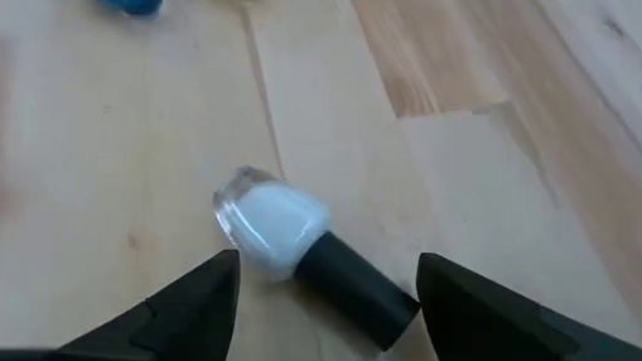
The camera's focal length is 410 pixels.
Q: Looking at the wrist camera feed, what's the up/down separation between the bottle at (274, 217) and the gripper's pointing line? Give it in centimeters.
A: Up by 1.1 cm
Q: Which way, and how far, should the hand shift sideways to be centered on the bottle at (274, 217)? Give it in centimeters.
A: Left by 1.5 cm
